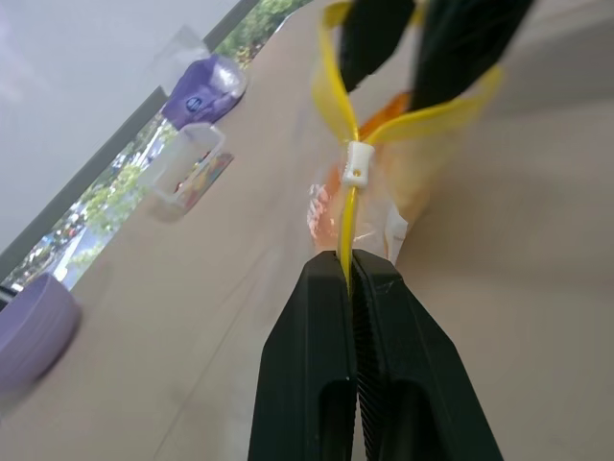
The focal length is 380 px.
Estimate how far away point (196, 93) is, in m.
0.519
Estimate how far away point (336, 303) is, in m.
0.070
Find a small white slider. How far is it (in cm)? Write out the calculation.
Location: (355, 177)
Edge pixels: (353, 185), (362, 143)
Size in the image = √((362 − 353)² + (185 − 143)²) = 43 px
Real size ≈ 1.1 cm
Distance = focal length × real size / size in the image = 380 × 1.1 / 43 = 9.7 cm
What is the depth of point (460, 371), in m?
0.061
